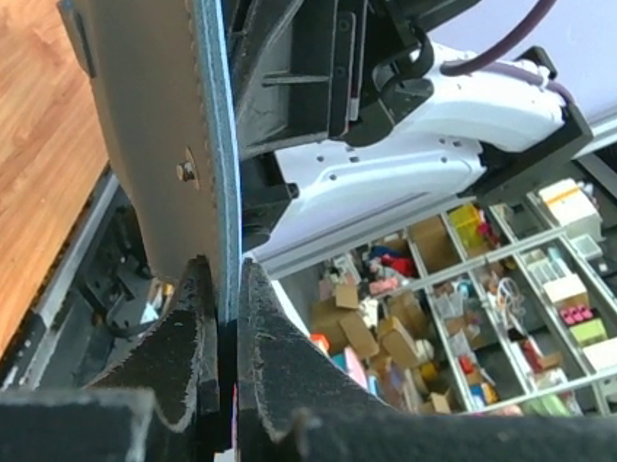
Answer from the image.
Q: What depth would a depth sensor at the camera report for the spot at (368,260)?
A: about 541.9 cm
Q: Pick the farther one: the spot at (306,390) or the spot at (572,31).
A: the spot at (572,31)
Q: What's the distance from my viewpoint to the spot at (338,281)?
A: about 443.5 cm
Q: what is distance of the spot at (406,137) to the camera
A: about 51.1 cm
